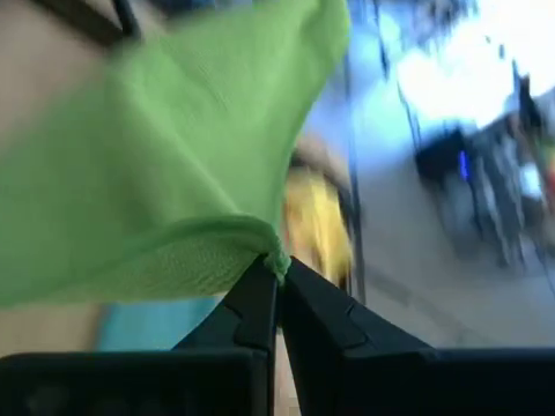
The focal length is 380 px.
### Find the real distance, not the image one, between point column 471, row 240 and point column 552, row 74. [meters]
around 1.760 m

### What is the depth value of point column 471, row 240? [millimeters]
around 3741 mm

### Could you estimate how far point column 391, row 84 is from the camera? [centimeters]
around 436.8 cm

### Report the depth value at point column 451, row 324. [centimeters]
around 278.6 cm

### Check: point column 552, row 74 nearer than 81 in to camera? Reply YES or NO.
NO

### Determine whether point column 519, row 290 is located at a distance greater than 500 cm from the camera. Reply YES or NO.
NO

